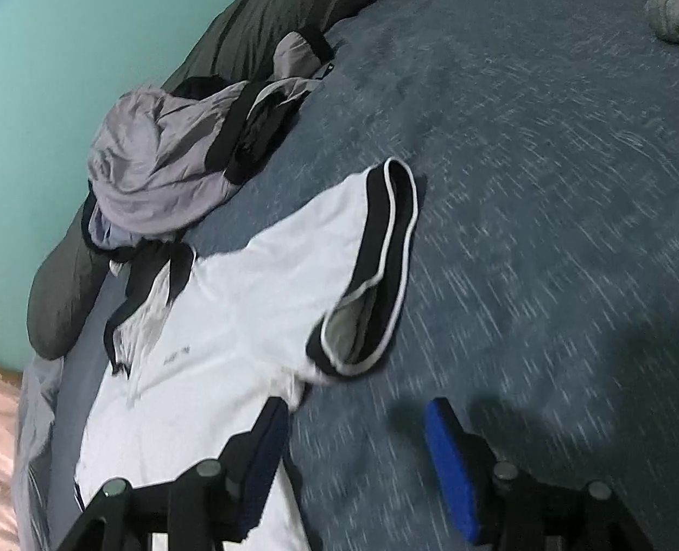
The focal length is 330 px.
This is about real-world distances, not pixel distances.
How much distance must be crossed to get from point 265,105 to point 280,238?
0.994 feet

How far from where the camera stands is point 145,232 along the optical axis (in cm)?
50.5

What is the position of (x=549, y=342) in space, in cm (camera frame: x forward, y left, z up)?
(12.3, -9.2, -2.7)

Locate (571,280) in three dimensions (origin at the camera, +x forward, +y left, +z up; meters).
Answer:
(0.127, -0.107, 0.001)

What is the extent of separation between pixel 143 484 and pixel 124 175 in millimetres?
542

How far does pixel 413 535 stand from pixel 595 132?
0.245 metres

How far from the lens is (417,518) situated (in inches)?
4.71

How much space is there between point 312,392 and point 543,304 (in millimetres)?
142

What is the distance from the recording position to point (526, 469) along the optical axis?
10.3 cm

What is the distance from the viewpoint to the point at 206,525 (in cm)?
5.2

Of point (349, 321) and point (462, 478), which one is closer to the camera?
point (462, 478)

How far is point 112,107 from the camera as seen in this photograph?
603 millimetres

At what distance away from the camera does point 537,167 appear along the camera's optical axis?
0.164 m

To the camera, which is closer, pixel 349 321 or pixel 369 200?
pixel 349 321

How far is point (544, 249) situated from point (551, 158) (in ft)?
0.210

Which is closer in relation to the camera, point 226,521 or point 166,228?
point 226,521

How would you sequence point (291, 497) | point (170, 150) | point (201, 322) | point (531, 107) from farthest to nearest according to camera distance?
point (170, 150), point (201, 322), point (531, 107), point (291, 497)

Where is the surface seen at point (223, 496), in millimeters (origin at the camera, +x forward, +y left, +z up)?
(65, 30, -53)

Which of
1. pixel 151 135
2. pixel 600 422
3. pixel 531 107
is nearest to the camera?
pixel 600 422

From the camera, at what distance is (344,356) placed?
172 millimetres

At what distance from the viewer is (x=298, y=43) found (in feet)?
1.577

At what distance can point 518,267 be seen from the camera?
0.493 ft

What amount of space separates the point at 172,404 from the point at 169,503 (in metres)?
0.259
